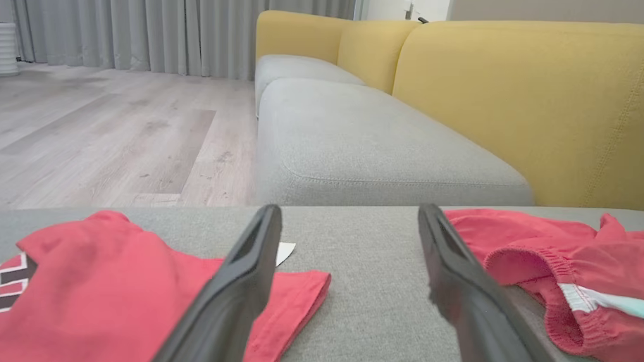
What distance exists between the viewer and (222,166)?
4.703ft

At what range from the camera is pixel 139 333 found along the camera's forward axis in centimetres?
16.4

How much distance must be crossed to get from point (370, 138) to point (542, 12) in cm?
91.3

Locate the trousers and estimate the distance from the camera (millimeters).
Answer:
(601, 264), 235 millimeters

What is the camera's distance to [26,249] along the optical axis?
0.22m

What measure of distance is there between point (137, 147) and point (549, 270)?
1610mm

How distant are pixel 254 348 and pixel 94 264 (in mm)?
114

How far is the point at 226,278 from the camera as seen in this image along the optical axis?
0.08 m

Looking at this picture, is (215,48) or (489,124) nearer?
(489,124)

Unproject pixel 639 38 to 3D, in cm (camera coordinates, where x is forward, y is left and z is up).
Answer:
(58.7, -59.5, 27.0)

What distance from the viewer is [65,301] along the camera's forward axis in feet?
0.58

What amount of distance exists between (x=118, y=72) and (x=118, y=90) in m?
0.80

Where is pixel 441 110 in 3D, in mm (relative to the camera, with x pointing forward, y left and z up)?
(1174, -416, 244)

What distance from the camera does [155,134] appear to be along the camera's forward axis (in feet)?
5.59

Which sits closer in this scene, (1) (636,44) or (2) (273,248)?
(2) (273,248)

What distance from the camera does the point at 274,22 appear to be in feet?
8.99

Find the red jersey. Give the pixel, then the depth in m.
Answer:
(107, 284), 0.197 m

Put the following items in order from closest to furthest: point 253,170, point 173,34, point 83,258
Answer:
1. point 83,258
2. point 253,170
3. point 173,34

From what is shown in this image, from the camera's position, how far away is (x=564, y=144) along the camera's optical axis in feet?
2.27
